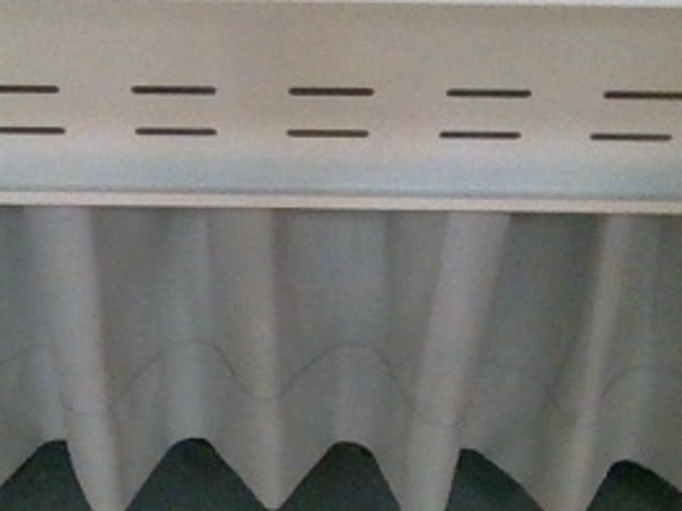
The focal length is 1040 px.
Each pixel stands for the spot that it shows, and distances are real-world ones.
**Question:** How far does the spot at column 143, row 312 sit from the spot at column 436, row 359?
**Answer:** 21.2 cm

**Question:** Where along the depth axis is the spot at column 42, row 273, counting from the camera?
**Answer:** 69.9 cm

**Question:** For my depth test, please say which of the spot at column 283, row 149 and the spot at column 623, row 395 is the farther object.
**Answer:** The spot at column 623, row 395

